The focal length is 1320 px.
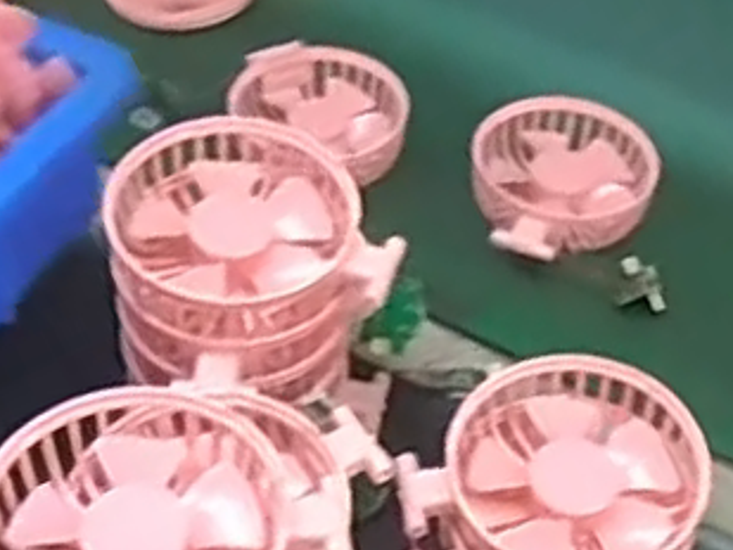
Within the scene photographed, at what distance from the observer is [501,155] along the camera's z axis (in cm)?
66.7

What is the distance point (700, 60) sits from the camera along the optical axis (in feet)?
2.587

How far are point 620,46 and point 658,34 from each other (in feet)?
0.087

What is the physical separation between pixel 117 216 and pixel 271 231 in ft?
0.187

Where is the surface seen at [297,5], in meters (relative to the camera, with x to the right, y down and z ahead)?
(-0.041, -0.161, 0.787)

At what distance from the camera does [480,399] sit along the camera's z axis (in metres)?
0.480

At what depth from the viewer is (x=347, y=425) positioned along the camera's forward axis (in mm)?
445

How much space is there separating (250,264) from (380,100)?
23.7 centimetres

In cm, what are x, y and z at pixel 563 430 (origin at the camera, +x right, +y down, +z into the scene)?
(7.2, 5.7, 48.3)

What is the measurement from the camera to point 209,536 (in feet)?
1.368

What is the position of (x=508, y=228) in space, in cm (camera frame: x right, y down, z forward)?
(6.7, -2.2, 62.2)

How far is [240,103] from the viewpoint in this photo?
0.690m

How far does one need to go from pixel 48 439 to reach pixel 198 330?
0.073 meters

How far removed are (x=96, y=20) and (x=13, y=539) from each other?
17.12 inches

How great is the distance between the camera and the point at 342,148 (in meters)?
0.674

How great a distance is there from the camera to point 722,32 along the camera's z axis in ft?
2.620

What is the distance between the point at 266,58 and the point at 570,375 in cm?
28.8

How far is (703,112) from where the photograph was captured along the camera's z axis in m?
0.773
